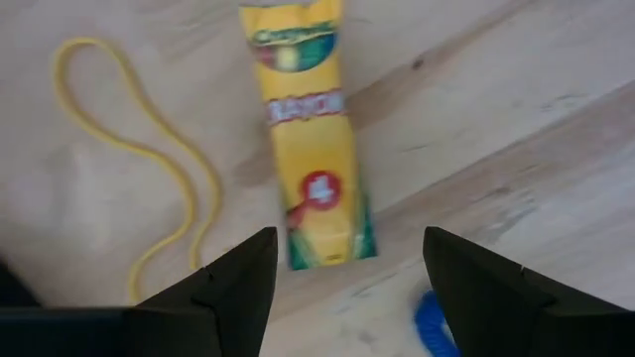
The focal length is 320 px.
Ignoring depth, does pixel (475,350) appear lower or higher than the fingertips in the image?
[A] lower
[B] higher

[A]

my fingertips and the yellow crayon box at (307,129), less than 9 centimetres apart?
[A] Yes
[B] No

[A]

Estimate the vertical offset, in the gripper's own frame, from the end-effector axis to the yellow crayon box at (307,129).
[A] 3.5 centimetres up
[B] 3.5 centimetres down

[A]

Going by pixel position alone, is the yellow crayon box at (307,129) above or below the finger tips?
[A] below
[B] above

[B]

